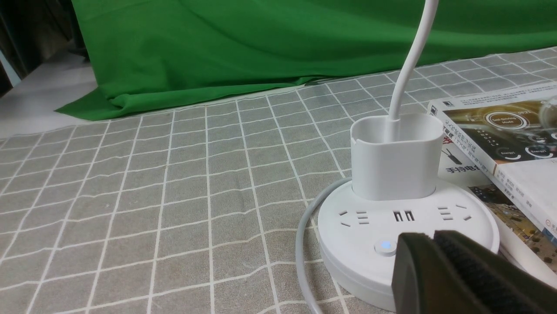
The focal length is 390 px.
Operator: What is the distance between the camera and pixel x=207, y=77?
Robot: about 0.634 m
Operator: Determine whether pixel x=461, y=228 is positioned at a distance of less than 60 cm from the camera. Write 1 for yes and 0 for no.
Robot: 1
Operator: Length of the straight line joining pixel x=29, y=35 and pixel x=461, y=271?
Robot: about 1.279 m
